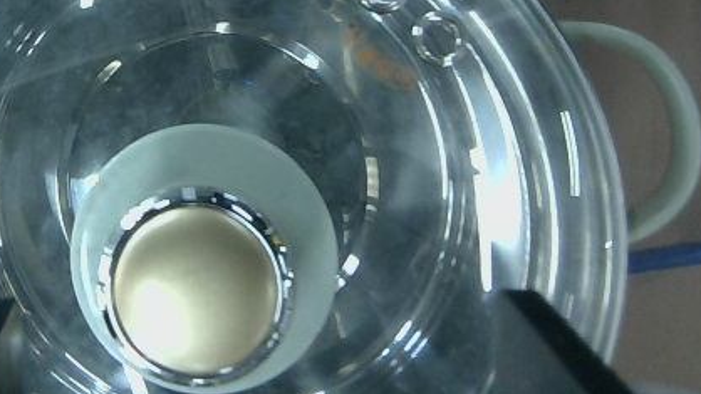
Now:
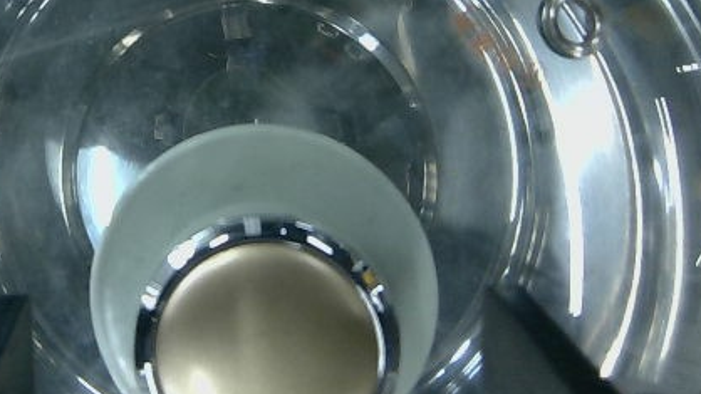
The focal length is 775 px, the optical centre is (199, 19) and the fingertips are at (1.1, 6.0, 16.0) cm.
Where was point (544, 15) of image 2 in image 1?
[413, 35]
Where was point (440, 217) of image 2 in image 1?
[383, 210]
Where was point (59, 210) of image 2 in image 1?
[56, 217]
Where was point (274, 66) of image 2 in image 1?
[235, 86]
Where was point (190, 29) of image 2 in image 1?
[162, 57]
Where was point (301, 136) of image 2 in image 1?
[230, 132]
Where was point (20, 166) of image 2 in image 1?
[22, 179]
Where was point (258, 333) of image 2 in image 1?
[184, 271]
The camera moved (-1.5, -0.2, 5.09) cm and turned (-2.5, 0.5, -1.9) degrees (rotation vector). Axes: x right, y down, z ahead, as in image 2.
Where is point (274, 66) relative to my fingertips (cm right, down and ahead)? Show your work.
Same point in image 1: (235, 86)
Lens distortion: small
Corrected for the turn = (235, 86) rotated by (2.5, -0.5, 1.9) degrees = (226, 53)
Shift in x = 226 - 274 = -48 px
Pixels from centre = 226 - 199 = 27 px
Depth = (focal length · move right - pixels from centre · move ahead) / shift = (775 · (-1.5) - 27 · 5.09) / (-48) = (-1162.5 - 137.43) / (-48) = -1299.93 / (-48) = 27.1 cm
Right of the camera = (x - centre x) · depth / focal length = (274 - 199) · 27.1 / 775 = 2.6 cm
Down from the camera = (y - centre y) · depth / focal length = (66 - 19) · 27.1 / 775 = 1.6 cm
Offset = (right, down, depth) - fingertips = (2.6, 1.6, 27.1) - (1.1, 6.0, 16.0) = (1.5, -4.4, 11.1) cm
Would closing now pinch that exact spot? no
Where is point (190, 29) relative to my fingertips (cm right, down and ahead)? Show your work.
Same point in image 1: (162, 57)
Lens distortion: small
Corrected for the turn = (162, 57) rotated by (2.5, -0.5, 1.9) degrees = (155, 22)
Shift in x = 155 - 190 = -35 px
Pixels from centre = 155 - 199 = -44 px
Depth = (focal length · move right - pixels from centre · move ahead) / shift = (775 · (-1.5) - (-44) · 5.09) / (-35) = (-1162.5 - (-223.96)) / (-35) = -938.54 / (-35) = 26.8 cm
Right of the camera = (x - centre x) · depth / focal length = (190 - 199) · 26.8 / 775 = -0.3 cm
Down from the camera = (y - centre y) · depth / focal length = (29 - 19) · 26.8 / 775 = 0.3 cm
Offset = (right, down, depth) - fingertips = (-0.3, 0.3, 26.8) - (1.1, 6.0, 16.0) = (-1.4, -5.7, 10.8) cm
Would closing now pinch that exact spot? no
